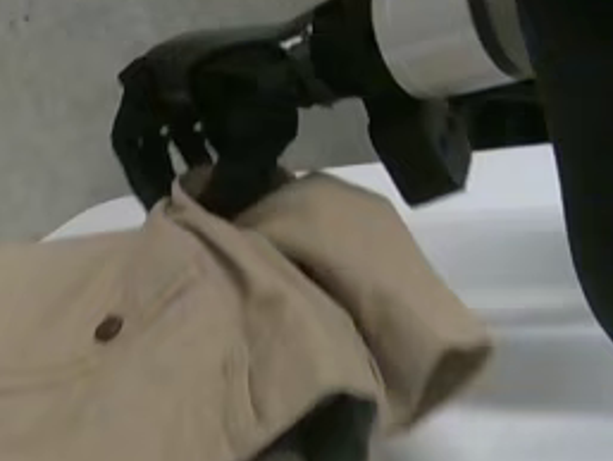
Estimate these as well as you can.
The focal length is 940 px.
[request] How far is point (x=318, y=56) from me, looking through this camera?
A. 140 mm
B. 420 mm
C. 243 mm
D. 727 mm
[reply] B.
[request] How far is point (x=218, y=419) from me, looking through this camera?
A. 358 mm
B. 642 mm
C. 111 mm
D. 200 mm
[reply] A.
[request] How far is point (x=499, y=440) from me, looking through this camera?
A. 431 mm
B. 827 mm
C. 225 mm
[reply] A.
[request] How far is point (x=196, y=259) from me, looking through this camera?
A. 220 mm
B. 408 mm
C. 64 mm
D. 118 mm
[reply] B.
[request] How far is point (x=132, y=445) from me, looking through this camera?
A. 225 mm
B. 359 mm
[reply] B.
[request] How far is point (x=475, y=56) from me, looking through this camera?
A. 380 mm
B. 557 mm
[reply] A.
